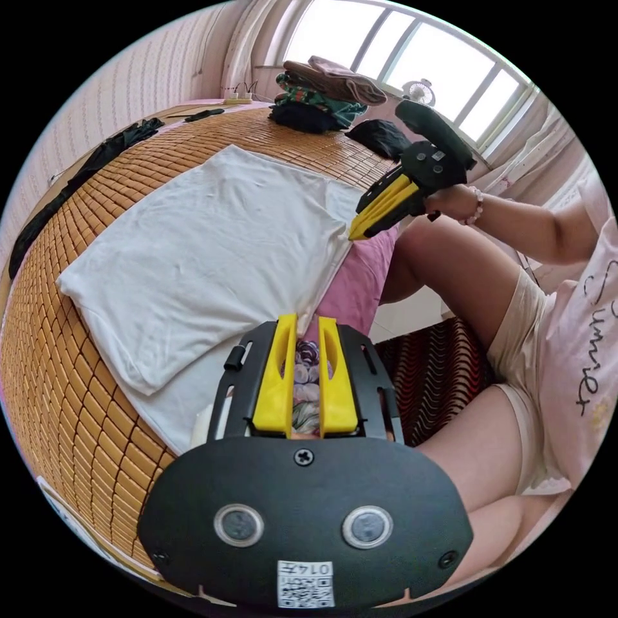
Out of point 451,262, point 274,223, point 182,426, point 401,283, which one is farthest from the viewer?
point 401,283

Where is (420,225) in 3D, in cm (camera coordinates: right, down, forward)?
(28.0, -22.9, 38.3)

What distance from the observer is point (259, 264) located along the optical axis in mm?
226

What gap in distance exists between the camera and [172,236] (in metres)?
0.206

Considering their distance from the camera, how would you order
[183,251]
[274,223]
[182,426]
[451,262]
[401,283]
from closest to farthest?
[182,426]
[183,251]
[274,223]
[451,262]
[401,283]

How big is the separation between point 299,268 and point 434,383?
0.375m

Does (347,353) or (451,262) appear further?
(451,262)

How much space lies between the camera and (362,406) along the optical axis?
6.5 centimetres

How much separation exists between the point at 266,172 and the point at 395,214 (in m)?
0.307

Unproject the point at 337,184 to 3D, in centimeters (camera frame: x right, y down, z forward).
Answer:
(6.2, -30.3, 35.5)

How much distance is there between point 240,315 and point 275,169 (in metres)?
0.353

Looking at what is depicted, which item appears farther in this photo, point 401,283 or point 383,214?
point 401,283

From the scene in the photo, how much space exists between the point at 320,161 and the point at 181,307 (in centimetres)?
50.3

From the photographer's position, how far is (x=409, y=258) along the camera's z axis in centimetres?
42.3

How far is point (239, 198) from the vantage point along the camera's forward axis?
0.870 ft

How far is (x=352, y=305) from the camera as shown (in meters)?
0.257

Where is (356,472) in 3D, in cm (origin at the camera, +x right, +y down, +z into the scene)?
(1.4, 4.7, 4.1)

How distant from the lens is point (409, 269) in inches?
17.47

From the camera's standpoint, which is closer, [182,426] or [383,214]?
[182,426]

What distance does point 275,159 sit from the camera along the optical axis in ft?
1.105

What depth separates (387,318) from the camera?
3.361 ft

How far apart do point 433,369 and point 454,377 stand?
0.062 metres

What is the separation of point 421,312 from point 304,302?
3.964 ft
